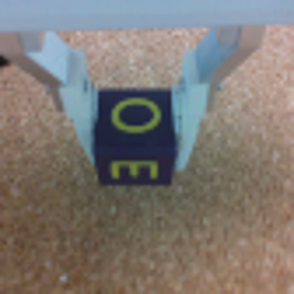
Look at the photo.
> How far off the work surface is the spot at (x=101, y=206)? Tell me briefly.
It's 0.0 cm up.
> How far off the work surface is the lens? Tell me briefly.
It's 19.9 cm up.
